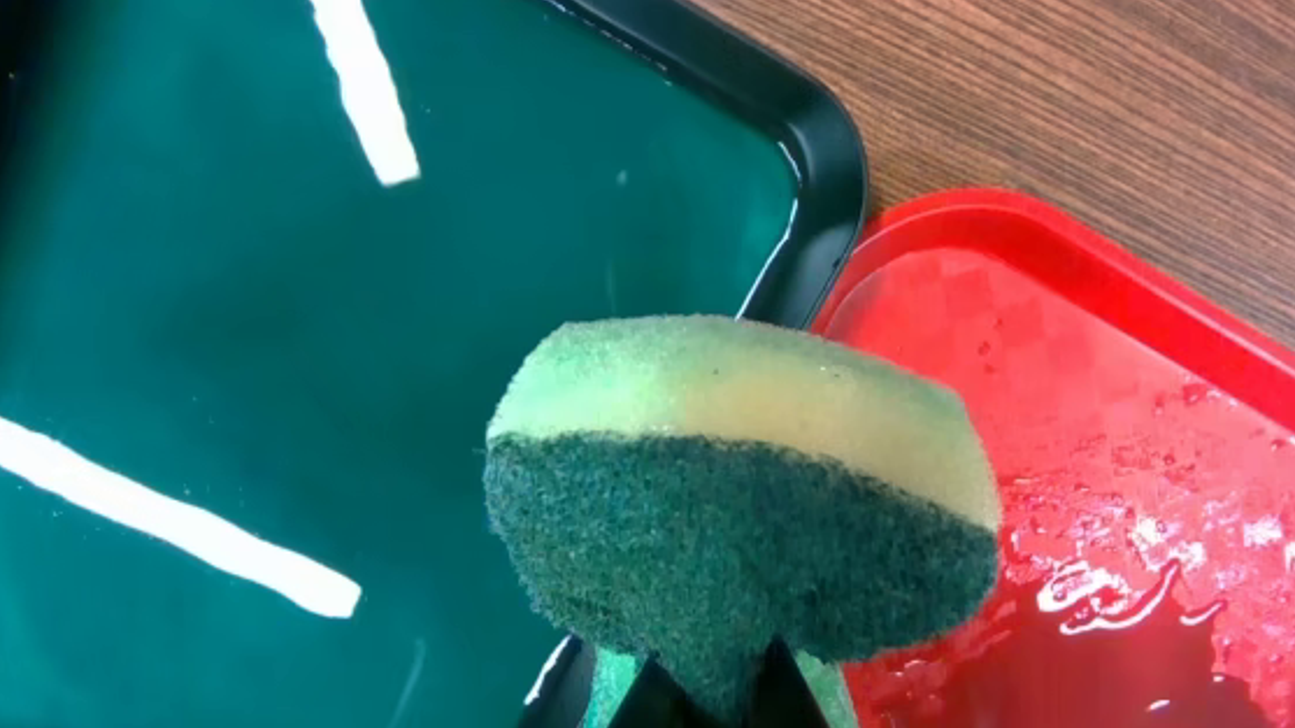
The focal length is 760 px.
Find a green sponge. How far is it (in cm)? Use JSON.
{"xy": [740, 491], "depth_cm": 7.7}
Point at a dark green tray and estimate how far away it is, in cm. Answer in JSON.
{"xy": [266, 317], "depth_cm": 18.8}
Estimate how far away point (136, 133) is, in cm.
17.4
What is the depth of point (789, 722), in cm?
7.1
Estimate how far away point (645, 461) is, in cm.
7.6
